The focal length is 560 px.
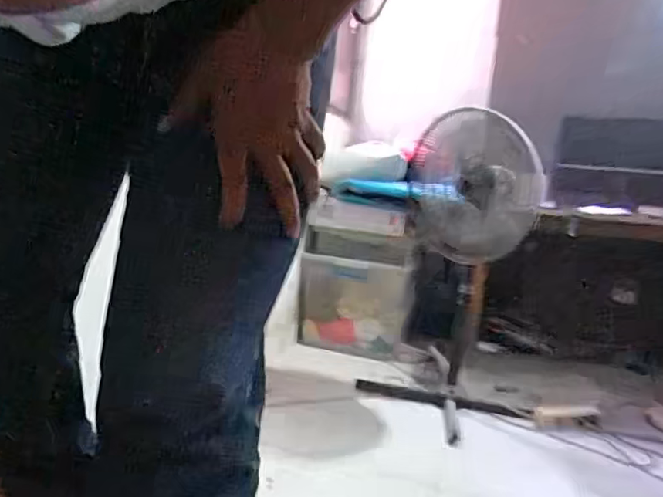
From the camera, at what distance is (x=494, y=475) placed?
1519 mm

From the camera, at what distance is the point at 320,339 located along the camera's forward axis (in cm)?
200.0

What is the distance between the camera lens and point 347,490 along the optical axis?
1541 millimetres

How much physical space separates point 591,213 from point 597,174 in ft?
0.655

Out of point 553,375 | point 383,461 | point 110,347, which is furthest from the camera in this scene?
point 553,375

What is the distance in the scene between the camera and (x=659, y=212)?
2000 mm

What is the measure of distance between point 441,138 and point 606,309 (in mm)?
908

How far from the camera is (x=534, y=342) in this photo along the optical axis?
212.5 centimetres

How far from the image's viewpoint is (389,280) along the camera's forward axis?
2.161 metres

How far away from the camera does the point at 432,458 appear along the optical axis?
1549 millimetres

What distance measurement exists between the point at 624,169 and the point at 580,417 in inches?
37.78

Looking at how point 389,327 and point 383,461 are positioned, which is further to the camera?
point 389,327

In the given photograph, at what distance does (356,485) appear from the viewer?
154.3cm

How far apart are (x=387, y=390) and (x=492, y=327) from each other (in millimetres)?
550

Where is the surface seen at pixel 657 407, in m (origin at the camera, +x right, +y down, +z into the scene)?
(1.050, 0.515, 1.881)

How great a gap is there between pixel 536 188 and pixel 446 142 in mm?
323

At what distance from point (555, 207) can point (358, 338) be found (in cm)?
91.2

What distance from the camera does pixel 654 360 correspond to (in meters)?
1.915

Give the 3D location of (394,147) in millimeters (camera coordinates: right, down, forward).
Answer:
(242, -391, 2171)

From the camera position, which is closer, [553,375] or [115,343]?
[115,343]

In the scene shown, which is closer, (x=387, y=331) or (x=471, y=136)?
(x=471, y=136)

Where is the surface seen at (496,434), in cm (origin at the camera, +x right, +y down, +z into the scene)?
(47.7, 53.9, 165.7)

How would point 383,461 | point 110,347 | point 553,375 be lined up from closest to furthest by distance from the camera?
point 110,347 < point 383,461 < point 553,375
